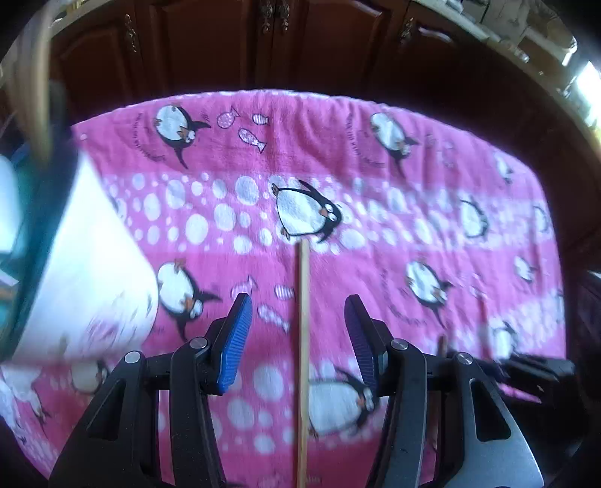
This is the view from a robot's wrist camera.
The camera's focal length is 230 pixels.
- camera depth of the spot at 320,237: 17 cm.
- proximity winner the spot at 228,252 vs the spot at 343,70: The spot at 228,252.
- the spot at 467,341 camera distance: 15 cm.
- the spot at 426,307 observed depth: 16 cm.
- the spot at 180,68 depth: 48 cm.
- camera-to-spot at 281,175 distance: 18 cm.
